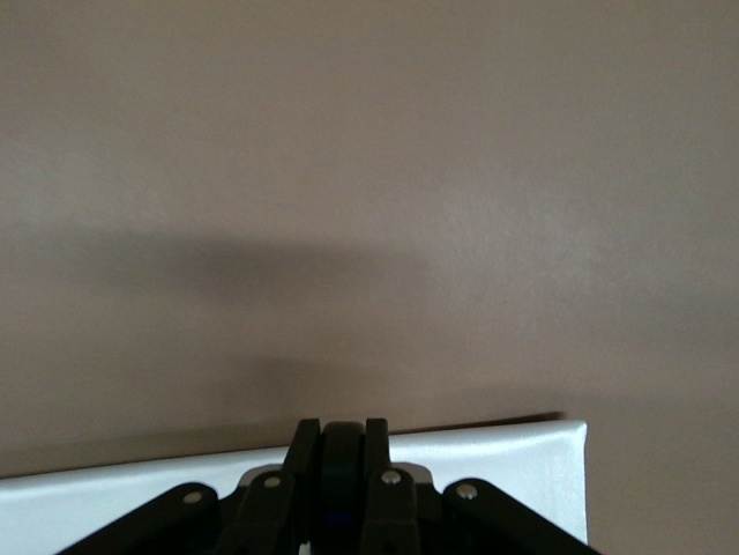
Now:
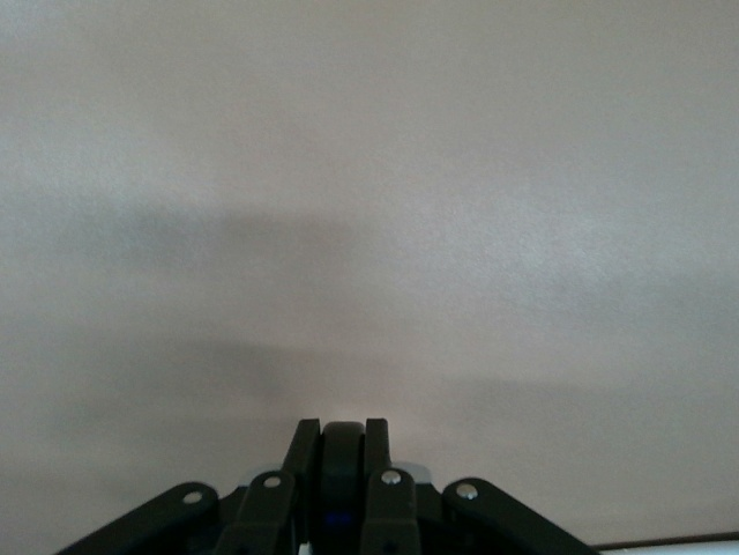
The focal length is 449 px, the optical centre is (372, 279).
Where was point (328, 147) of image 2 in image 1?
[50, 31]
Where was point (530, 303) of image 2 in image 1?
[258, 182]
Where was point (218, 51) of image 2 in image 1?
out of view
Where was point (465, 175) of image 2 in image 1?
[187, 55]
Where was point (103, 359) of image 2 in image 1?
out of view
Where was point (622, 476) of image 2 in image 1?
[366, 363]
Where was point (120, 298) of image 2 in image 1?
out of view
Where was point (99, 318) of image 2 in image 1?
out of view
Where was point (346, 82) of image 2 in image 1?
out of view
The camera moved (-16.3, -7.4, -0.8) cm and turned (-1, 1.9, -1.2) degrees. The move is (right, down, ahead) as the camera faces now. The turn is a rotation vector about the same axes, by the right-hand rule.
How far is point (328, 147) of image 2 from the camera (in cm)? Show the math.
Same point in image 1: (50, 31)
Lens distortion: small
With the camera's turn undone = (50, 31) rotated by (1, -1.9, 1.2) degrees = (29, 7)
Shift in x = 29 − 328 = -299 px
Pixels from centre = 29 − 372 = -343 px
Depth = (focal length × move right − pixels from centre × move ahead) / shift = (449 × (-16.3) − (-343) × (-0.8)) / (-299) = (-7318.7 − 274.4) / (-299) = -7593.1 / (-299) = 25.4 cm
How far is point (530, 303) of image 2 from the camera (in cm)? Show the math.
Same point in image 1: (258, 182)
Lens distortion: small
With the camera's turn undone = (258, 182) rotated by (1, -1.9, 1.2) degrees = (244, 170)
Shift in x = 244 − 530 = -286 px
Pixels from centre = 244 − 372 = -128 px
Depth = (focal length × move right − pixels from centre × move ahead) / shift = (449 × (-16.3) − (-128) × (-0.8)) / (-286) = (-7318.7 − 102.4) / (-286) = -7421.1 / (-286) = 25.9 cm
